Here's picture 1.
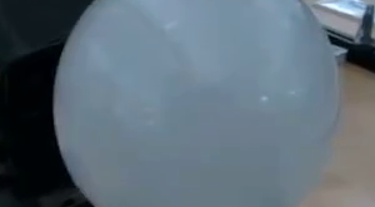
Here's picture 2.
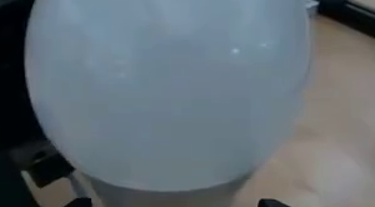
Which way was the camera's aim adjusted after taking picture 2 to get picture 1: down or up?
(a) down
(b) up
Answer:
b
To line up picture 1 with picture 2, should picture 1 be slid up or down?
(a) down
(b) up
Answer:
b
